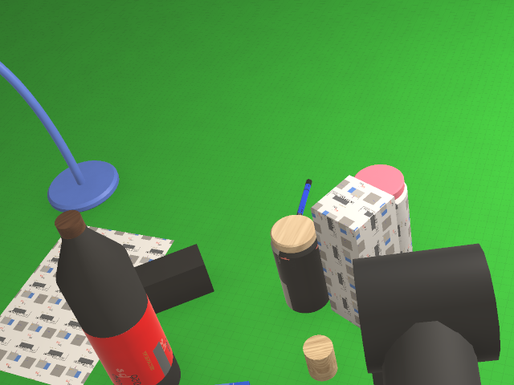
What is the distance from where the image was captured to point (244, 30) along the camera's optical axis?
168.9 cm

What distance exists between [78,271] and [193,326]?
0.29 m

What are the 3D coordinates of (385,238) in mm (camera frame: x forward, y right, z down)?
(920, 161, 58)

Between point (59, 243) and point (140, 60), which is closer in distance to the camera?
point (59, 243)

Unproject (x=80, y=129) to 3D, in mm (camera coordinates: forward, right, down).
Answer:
(1517, -363, -130)

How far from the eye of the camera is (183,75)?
1.59 m

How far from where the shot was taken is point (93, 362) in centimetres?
105.4

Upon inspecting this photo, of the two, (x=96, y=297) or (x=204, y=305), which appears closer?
(x=96, y=297)

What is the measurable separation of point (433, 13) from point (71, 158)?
827 millimetres

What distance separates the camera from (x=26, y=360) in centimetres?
108.2

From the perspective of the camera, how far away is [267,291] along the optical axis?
108.9 centimetres

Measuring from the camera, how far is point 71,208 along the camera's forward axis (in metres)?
1.30

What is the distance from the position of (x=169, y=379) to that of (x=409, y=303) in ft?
1.70

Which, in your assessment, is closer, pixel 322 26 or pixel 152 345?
pixel 152 345

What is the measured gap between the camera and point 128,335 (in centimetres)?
88.6

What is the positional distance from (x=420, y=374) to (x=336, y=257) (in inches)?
16.67

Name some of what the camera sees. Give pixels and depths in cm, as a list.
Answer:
- block [175, 278]: 106.9 cm
- bottle [112, 305]: 84.9 cm

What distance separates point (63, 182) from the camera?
1361 millimetres
